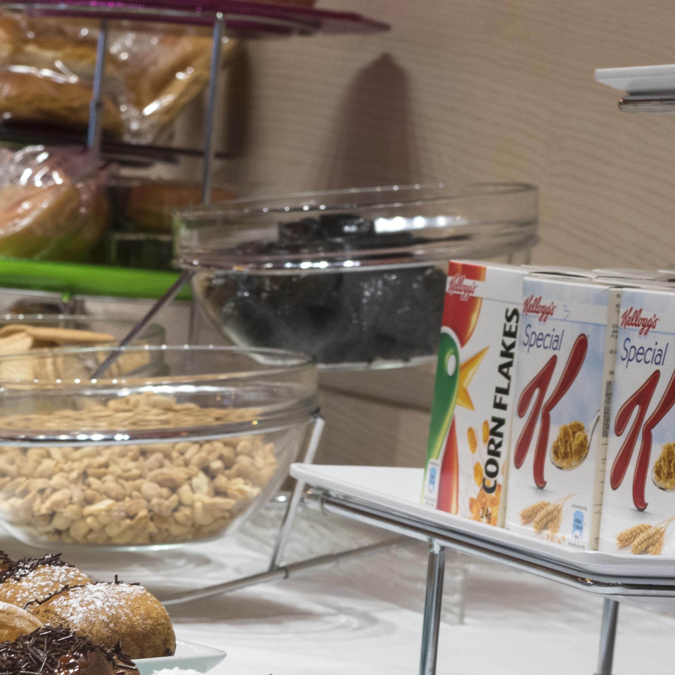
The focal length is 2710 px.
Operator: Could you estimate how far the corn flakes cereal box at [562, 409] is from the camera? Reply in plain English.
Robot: I'd estimate 111 centimetres.
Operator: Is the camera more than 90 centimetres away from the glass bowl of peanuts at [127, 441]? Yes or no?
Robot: yes
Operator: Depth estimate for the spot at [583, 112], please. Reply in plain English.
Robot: Looks like 161 centimetres.
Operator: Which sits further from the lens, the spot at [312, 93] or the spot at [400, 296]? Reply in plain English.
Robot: The spot at [312, 93], by depth.
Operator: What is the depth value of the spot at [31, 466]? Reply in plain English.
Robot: Maybe 138 centimetres.
